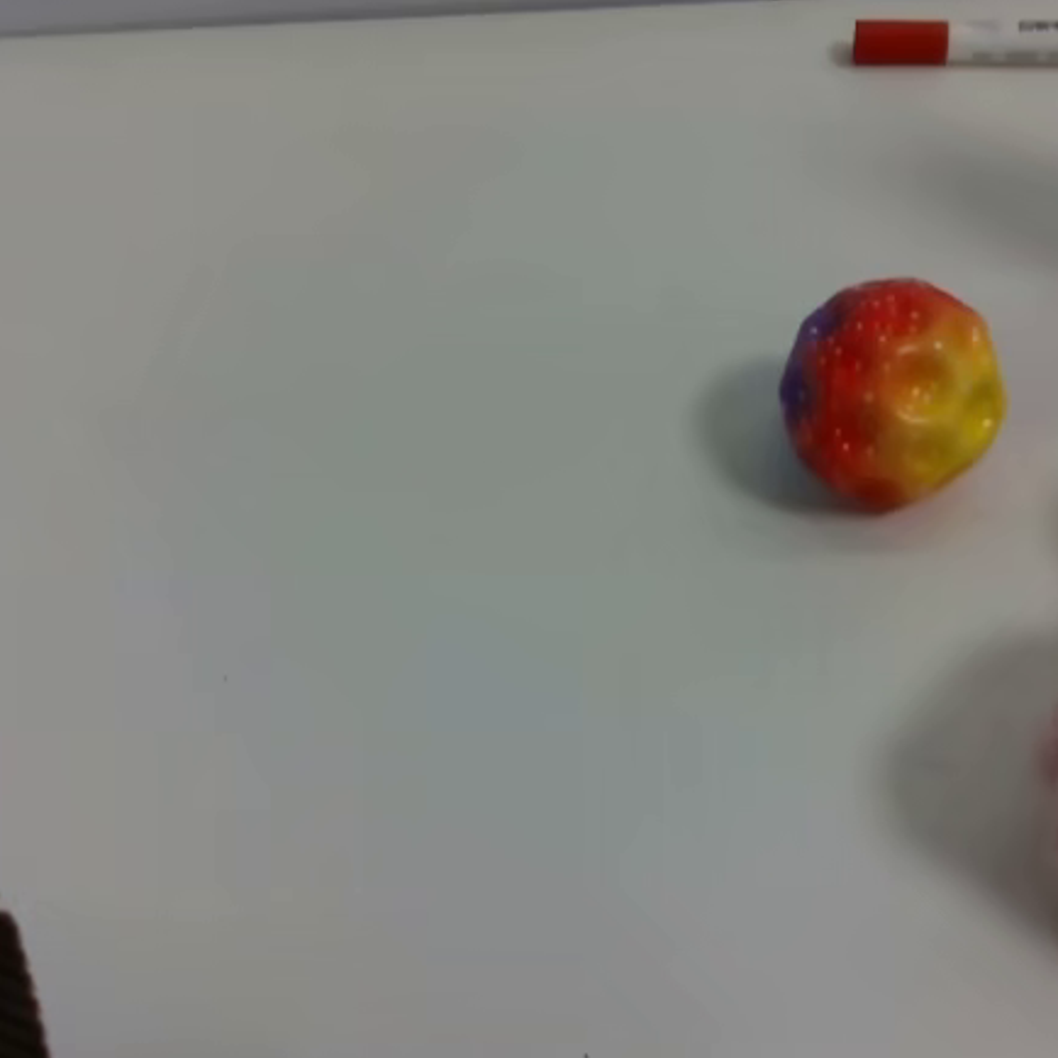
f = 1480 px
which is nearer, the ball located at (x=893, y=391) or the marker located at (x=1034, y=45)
The ball.
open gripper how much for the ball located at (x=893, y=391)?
0.065 m.
